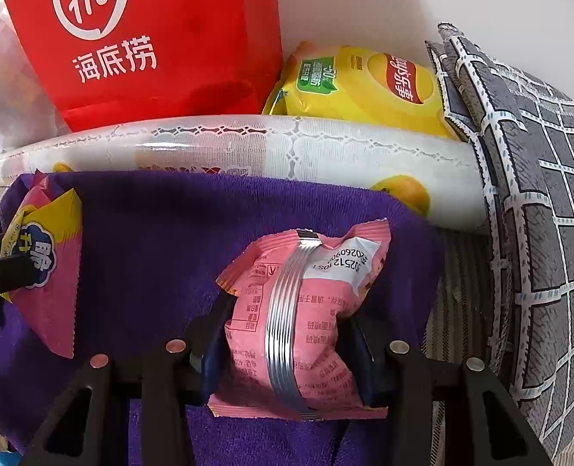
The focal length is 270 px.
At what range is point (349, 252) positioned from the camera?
3.63 inches

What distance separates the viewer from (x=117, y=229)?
15.6 cm

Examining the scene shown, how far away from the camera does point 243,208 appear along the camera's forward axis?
142 mm

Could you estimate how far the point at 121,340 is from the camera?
12.4 centimetres

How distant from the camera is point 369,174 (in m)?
0.131

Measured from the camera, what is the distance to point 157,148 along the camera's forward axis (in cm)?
13.9

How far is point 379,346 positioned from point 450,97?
19.5 centimetres

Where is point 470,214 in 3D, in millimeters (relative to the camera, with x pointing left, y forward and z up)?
(-109, 131, 11)

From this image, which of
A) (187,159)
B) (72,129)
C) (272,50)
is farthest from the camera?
(72,129)

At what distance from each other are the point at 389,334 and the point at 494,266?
8.7cm

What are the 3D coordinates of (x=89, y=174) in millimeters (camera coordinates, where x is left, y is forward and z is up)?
(142, 148, 41)

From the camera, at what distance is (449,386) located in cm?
5.8

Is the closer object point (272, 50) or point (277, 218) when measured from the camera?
point (277, 218)

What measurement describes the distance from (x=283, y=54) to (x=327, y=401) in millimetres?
274

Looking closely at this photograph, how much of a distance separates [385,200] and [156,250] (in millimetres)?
135

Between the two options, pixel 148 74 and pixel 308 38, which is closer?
pixel 148 74

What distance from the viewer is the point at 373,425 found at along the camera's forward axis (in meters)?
0.088

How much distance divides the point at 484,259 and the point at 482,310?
38 millimetres

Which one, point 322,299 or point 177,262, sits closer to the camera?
point 322,299

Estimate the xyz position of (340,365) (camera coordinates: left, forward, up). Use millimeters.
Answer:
(-17, 75, -42)

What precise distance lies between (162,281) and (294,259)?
0.089 m

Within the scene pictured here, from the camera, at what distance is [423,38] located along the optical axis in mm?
180

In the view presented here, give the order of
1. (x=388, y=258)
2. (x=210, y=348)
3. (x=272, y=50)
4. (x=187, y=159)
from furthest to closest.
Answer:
(x=272, y=50) → (x=187, y=159) → (x=388, y=258) → (x=210, y=348)
